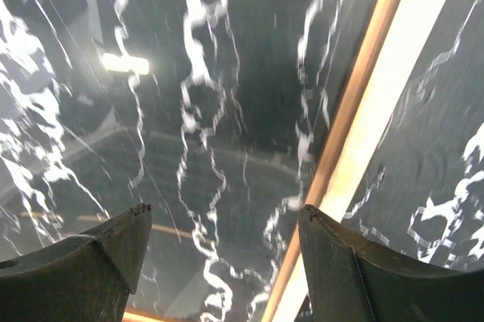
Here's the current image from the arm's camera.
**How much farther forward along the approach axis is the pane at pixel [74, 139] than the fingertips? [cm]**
Approx. 6.0 cm.

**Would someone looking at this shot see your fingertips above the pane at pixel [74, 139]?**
No.

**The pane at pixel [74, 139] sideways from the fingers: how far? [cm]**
Left by 9.4 cm.

